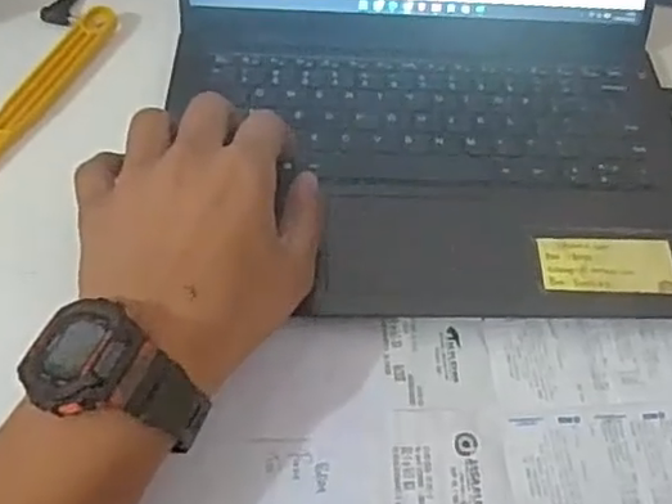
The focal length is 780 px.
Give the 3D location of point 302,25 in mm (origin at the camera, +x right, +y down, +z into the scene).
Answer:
(-21, -154, 512)

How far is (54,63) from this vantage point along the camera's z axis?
498mm

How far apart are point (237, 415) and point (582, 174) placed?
9.43 inches

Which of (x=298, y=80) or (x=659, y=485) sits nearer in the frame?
(x=659, y=485)

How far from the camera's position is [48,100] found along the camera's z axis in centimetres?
48.6

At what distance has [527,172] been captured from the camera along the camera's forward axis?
453mm

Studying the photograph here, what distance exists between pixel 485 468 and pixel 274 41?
0.29 m

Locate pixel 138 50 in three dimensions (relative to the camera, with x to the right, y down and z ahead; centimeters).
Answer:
(-13.1, -13.7, 52.0)

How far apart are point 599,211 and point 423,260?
110 millimetres

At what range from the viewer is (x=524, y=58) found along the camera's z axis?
0.51 m

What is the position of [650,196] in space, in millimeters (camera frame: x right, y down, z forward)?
(188, -34, 447)

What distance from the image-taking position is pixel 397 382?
0.40 meters

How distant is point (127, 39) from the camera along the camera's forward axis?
0.52 meters

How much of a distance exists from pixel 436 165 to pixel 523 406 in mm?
147

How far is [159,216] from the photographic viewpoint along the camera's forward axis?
1.142ft

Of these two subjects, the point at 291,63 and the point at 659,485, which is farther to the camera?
the point at 291,63

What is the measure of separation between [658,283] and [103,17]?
39.2 centimetres

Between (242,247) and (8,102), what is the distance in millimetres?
221

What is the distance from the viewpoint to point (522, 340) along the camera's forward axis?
0.41m

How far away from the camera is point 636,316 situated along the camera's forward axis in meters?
0.41
